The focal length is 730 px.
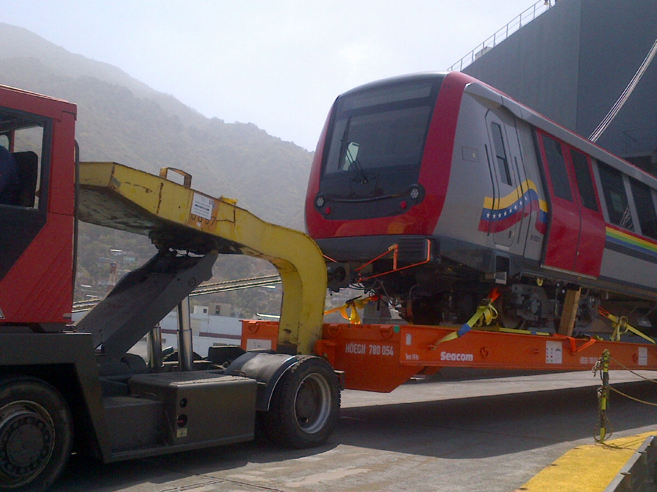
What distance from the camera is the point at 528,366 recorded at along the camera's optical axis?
8910mm

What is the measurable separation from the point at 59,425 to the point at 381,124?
5050 millimetres

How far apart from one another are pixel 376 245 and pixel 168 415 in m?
3.24

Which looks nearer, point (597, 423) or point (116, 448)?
point (116, 448)

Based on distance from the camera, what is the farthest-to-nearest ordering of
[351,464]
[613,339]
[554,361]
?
[613,339] → [554,361] → [351,464]

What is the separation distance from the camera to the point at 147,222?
619 cm

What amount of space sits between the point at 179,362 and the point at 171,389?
1.22 metres

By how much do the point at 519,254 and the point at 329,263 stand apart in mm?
2245

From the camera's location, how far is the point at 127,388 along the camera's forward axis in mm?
5743

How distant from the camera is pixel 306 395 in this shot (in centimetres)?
684

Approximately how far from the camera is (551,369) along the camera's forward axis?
9.36 metres

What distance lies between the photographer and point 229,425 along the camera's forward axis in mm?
6035

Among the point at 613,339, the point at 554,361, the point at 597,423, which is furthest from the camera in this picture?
the point at 613,339

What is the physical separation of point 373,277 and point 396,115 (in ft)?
6.07

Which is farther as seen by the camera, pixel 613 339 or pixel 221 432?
pixel 613 339

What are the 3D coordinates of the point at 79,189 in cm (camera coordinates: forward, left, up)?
(516, 173, 39)

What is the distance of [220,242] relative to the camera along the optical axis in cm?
650

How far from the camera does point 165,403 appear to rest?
18.2 ft

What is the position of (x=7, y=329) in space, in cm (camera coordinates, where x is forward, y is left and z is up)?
(467, 202, -53)

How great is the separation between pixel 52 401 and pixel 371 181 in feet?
14.7

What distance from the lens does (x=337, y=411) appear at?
705 cm

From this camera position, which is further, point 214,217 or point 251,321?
point 251,321

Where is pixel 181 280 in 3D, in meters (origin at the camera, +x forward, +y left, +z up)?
(6.30, 1.25, -0.30)
